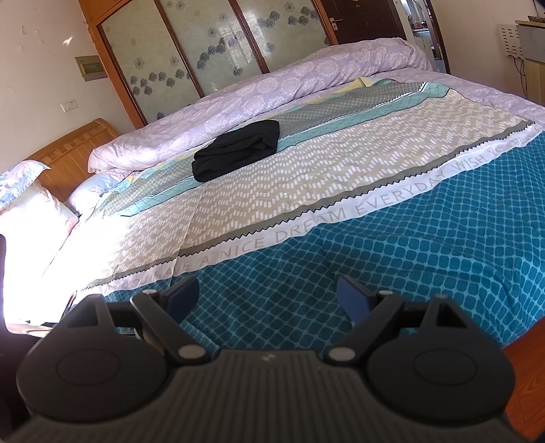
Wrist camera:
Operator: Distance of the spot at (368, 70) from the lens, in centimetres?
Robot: Approximately 91.4 centimetres.
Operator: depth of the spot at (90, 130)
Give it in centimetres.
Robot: The camera is 153.4 centimetres from the spot at (90, 130).
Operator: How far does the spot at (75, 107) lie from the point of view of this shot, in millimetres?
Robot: About 1477 millimetres from the camera.
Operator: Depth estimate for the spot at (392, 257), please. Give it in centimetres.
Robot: 21.6 centimetres from the camera.
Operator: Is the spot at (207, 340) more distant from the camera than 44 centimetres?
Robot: No
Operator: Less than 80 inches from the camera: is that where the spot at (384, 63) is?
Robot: Yes
